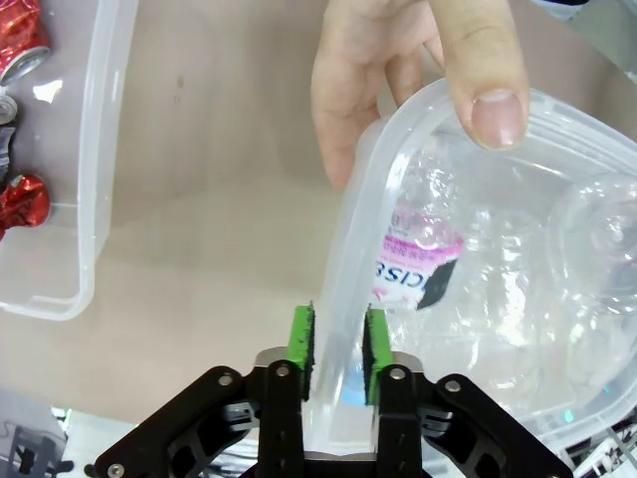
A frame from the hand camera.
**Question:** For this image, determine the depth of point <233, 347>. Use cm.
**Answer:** 36.8 cm

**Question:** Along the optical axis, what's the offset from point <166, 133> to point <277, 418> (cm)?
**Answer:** -18.1 cm

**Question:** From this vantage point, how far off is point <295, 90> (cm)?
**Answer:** 26.8 cm

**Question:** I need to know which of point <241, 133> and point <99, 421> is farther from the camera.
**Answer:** Point <99, 421>

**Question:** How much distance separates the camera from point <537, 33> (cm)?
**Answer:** 26.4 cm

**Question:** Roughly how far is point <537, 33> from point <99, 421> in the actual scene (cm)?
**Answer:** 80.4 cm

